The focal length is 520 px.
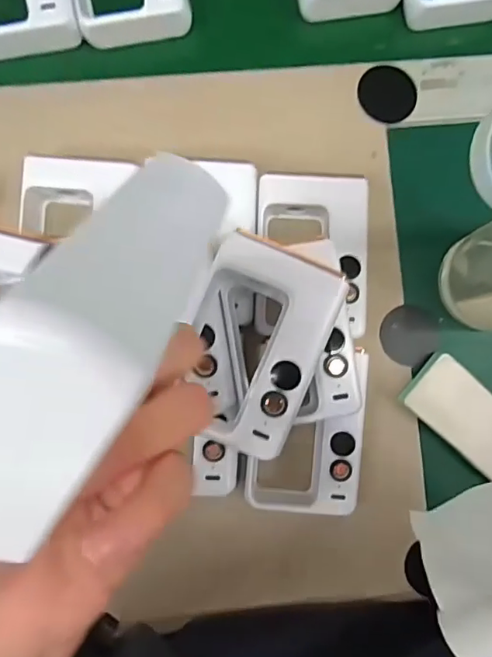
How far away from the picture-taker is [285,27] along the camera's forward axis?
0.346 m

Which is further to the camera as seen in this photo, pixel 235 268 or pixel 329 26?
pixel 329 26

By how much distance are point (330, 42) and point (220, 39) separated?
2.87 inches

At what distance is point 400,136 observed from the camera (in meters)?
0.327

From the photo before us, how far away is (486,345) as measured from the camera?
0.325m

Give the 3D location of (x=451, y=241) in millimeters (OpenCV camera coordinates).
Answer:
(131, -55, 320)

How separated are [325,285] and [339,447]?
10.2 centimetres

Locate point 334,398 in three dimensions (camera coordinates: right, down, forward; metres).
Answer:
(0.047, 0.037, 0.269)

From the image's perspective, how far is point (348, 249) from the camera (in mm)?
301

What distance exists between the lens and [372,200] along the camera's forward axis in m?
0.329

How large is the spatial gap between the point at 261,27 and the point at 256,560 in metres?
0.336

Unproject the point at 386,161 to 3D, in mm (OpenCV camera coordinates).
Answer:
(91, -107, 328)

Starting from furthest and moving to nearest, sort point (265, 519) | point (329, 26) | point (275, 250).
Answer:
point (329, 26), point (265, 519), point (275, 250)

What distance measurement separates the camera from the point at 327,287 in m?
0.248

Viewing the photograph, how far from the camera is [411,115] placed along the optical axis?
0.330m

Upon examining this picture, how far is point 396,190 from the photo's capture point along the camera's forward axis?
0.328 metres

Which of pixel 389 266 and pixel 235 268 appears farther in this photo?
pixel 389 266

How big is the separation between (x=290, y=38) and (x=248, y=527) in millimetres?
314

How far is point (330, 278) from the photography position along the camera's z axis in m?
0.248

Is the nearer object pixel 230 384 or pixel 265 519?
pixel 230 384

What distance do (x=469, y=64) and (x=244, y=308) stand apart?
22.0 cm

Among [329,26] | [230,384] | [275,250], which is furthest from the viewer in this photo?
[329,26]

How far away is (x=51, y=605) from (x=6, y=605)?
0.010 meters
